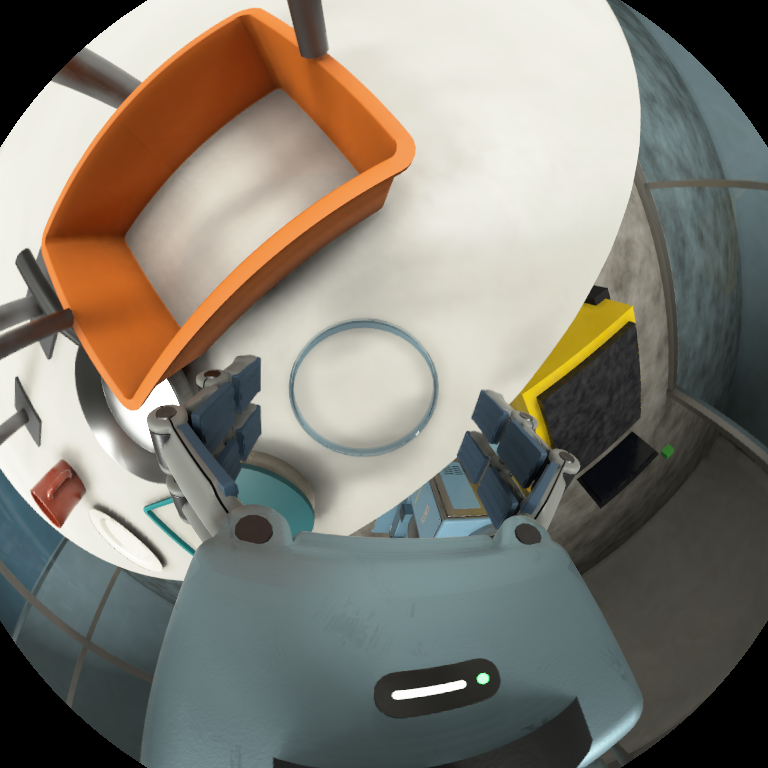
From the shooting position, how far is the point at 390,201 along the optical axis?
150 millimetres

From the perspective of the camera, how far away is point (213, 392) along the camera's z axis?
8.8 cm

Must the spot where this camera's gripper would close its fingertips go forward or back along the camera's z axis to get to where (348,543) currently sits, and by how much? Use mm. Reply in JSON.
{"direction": "back", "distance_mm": 98}

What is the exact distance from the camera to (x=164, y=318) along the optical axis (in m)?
0.154

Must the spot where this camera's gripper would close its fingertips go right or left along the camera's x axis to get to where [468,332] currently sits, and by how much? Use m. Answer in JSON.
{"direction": "right", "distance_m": 0.071}

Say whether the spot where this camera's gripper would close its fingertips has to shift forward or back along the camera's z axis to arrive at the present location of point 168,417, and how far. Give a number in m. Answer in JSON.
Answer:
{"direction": "back", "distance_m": 0.082}

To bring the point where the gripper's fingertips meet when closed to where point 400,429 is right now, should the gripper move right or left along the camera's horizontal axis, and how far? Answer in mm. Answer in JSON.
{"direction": "right", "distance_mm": 22}

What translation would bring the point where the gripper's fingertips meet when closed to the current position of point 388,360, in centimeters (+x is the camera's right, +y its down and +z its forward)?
(1.2, -3.3, 4.7)

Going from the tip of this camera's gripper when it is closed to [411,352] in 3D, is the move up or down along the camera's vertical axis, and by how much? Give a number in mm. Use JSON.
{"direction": "up", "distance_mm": 38}

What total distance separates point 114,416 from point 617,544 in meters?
5.334

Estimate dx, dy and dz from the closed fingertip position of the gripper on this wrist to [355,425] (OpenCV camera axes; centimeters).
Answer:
(-1.4, 1.7, 6.6)

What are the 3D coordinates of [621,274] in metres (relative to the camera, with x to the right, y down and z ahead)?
(1.339, -0.617, 1.028)

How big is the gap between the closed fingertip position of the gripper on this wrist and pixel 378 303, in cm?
7.6

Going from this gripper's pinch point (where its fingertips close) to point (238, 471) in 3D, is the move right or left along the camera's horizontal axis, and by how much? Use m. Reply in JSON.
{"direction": "left", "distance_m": 0.060}

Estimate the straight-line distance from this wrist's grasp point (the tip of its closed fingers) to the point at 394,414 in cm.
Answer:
6.8

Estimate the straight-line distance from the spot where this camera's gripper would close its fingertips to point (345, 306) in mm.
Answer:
76

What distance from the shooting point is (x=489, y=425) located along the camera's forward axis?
134 mm

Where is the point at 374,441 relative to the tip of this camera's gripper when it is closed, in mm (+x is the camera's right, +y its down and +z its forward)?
(1, 32, 74)

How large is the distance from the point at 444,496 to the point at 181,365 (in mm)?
826

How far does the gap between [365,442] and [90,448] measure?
0.381 metres
